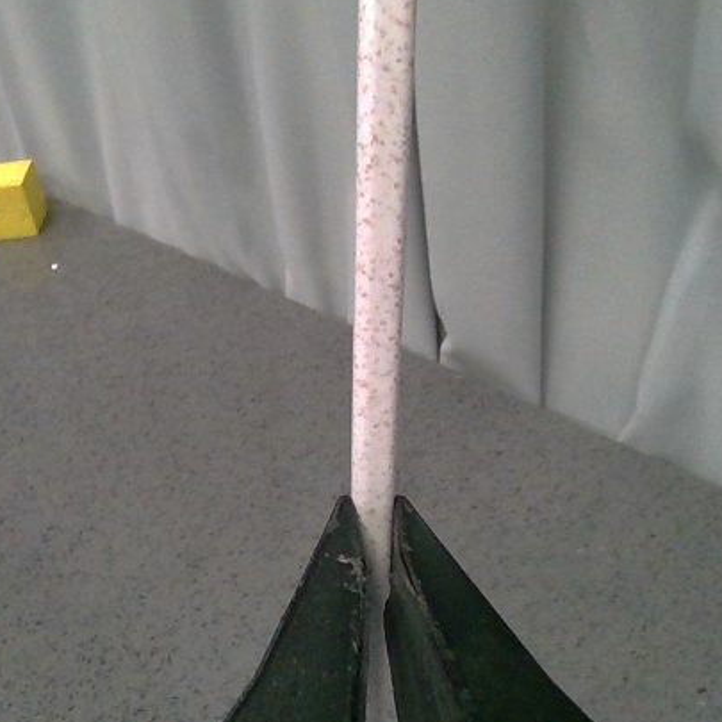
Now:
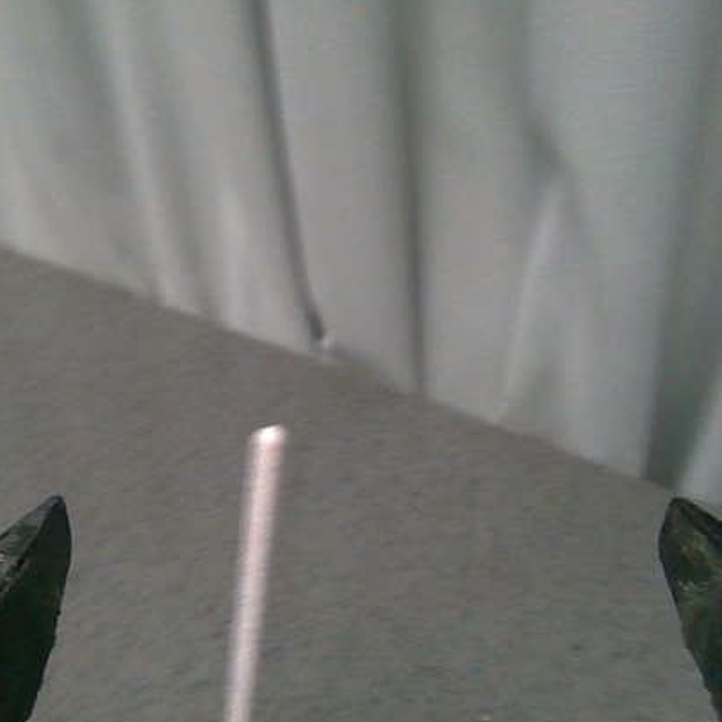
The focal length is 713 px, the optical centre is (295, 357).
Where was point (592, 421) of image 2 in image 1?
out of view
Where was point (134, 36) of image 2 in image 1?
[271, 34]
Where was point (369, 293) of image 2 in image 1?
[496, 299]
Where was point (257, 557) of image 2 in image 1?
hidden
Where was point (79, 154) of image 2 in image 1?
[210, 147]
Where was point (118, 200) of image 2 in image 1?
[245, 193]
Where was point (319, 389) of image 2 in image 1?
[437, 392]
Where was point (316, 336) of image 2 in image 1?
[436, 338]
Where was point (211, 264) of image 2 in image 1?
[334, 260]
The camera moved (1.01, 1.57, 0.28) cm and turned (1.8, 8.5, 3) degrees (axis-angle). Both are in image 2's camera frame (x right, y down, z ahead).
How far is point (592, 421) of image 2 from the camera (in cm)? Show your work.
Same point in image 1: out of view, so can't triangulate
Depth ≈ 44.8 cm
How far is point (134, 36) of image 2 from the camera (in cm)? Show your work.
Same point in image 1: (271, 34)
Lens distortion: small
Corrected for the turn = (271, 34) rotated by (-1.8, -8.5, -3) degrees = (148, 60)
Shift in y = 60 - 36 = 24 px
Pixels from centre = 60 - 357 = -297 px
Depth = (focal length * move down - pixels from centre * move ahead) / shift = (713 * 1.57 - (-297) * 0.28) / 24 = (1119.41 - (-83.16)) / 24 = 1202.57 / 24 = 50.1 cm
